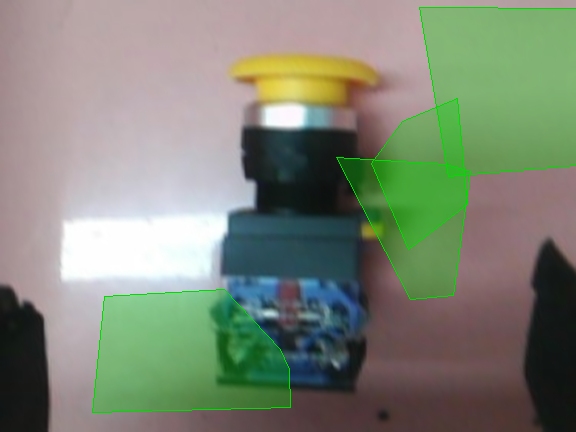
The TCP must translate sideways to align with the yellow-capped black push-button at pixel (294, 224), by 3mm right.
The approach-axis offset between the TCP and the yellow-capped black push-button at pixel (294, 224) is 63mm.
